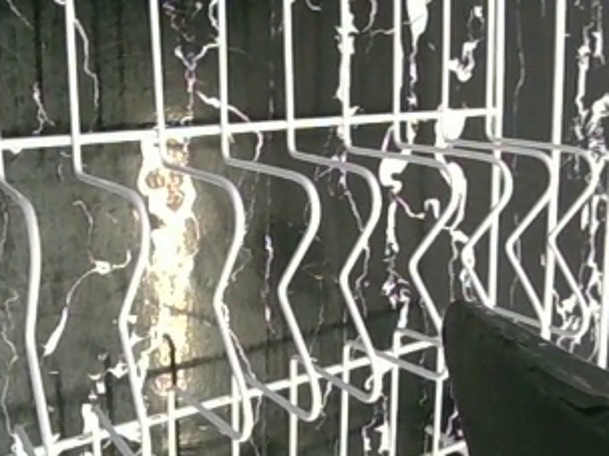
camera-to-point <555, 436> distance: 4.1 inches
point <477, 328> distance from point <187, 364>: 8.4 inches
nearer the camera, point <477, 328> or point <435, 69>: point <477, 328>
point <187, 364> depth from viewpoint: 12.9 inches
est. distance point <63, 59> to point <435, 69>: 7.8 inches
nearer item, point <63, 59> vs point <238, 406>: point <63, 59>
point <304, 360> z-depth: 14.3 inches
